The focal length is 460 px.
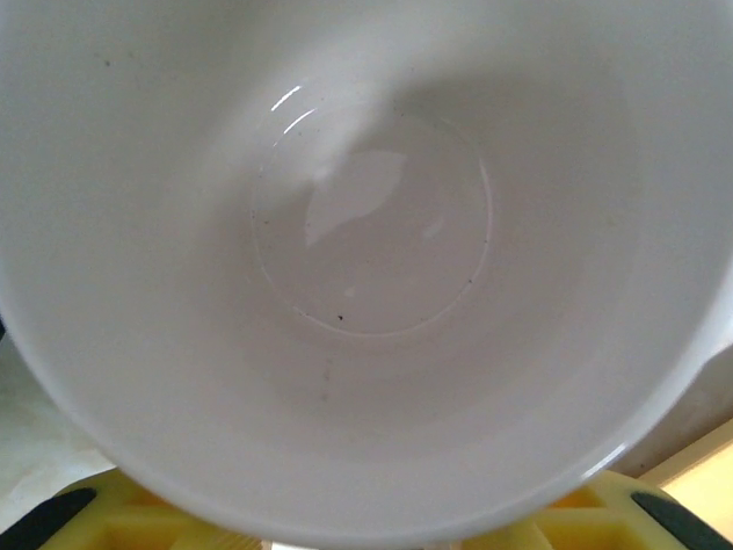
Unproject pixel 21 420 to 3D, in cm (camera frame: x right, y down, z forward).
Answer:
(-10.8, 4.6, 13.9)

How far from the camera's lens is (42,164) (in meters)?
0.060

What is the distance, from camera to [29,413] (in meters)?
0.139

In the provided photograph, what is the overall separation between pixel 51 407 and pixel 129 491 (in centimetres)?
10.0

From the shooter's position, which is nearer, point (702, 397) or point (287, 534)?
point (287, 534)

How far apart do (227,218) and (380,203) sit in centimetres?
4.3

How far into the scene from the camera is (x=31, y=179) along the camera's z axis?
0.058 meters

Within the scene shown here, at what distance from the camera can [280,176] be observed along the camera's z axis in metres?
0.130

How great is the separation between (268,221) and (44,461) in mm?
104

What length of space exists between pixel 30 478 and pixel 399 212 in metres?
0.141

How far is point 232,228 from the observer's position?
0.373ft

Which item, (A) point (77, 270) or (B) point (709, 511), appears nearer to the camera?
(A) point (77, 270)

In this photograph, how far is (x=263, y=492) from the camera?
51mm

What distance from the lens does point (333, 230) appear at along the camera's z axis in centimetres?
13.2

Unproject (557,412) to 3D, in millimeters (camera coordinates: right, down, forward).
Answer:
(23, 16, 54)

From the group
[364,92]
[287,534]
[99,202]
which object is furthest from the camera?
[364,92]

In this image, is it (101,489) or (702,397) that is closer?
(101,489)

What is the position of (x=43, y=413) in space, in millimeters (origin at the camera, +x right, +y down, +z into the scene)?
(-101, 43, 138)

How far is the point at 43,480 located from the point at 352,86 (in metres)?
0.152

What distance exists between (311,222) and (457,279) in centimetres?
4.5

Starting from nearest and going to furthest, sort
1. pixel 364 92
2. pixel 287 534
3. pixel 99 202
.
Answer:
pixel 287 534 → pixel 99 202 → pixel 364 92

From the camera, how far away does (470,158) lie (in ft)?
0.414

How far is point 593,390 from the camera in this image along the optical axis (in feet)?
0.175
